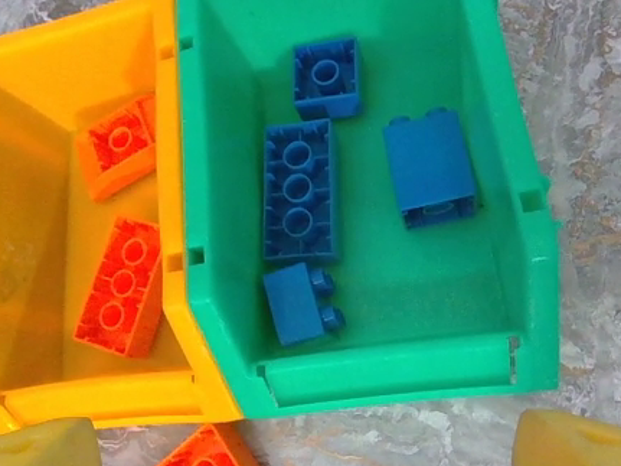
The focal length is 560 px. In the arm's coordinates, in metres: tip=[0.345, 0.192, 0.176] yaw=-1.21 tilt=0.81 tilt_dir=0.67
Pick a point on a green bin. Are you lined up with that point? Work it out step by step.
Green bin: pixel (385, 372)
Spot straight below the gripper: (423, 423)
Gap right in the image ≈ -0.008 m
Gap up in the image ≈ 0.019 m
Image right, in the arm's axes = (cos(yaw), sin(yaw)) = (cos(-1.21), sin(-1.21)) = (0.353, -0.936)
Image up, in the arm's axes = (-sin(yaw), cos(yaw)) = (0.936, 0.353)
Move = gap right * image right + gap up * image up = -0.008 * (0.353, -0.936) + 0.019 * (0.936, 0.353) = (0.015, 0.014) m
New position = tip + move = (0.345, 0.192) + (0.015, 0.014) = (0.360, 0.206) m
Distance to move = sqrt(0.015^2 + 0.014^2) = 0.021 m
Lined up (within 0.02 m)? 0.021 >= 0.02, so no
